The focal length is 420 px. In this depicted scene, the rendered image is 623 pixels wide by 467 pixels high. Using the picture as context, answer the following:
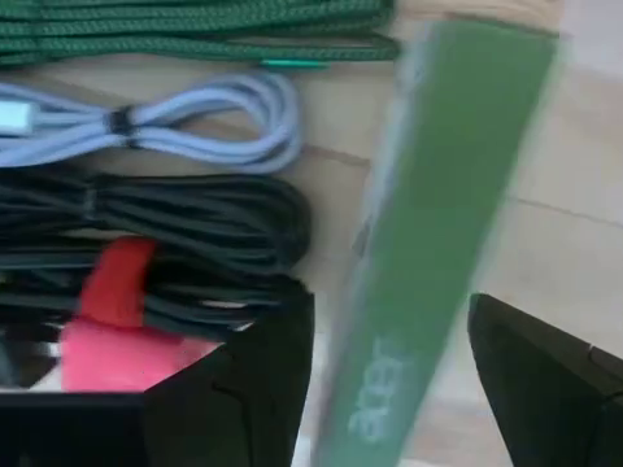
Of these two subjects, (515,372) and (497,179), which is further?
(515,372)

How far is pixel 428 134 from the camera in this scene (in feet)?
0.171

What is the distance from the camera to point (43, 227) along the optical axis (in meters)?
0.146

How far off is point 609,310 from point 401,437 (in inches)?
4.81

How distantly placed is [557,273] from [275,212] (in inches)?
4.05

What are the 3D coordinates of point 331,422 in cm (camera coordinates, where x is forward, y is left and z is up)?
(7.4, -0.4, -3.3)

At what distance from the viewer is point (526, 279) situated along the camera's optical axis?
0.148m

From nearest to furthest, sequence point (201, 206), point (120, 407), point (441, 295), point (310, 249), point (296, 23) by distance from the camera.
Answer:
point (120, 407) → point (441, 295) → point (296, 23) → point (201, 206) → point (310, 249)

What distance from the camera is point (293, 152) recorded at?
0.134 meters

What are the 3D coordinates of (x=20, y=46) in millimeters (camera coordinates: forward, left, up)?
(129, 83, 54)

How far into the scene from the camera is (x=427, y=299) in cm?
6.1

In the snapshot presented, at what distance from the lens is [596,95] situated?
0.392 ft

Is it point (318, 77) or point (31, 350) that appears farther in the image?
point (31, 350)

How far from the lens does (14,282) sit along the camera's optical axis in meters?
0.149

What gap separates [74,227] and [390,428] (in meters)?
0.123

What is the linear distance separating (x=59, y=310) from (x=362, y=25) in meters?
0.134

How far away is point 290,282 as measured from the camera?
5.62 inches

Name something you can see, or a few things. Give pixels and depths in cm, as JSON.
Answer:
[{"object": "green-edged box", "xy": [436, 221], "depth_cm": 5.6}]
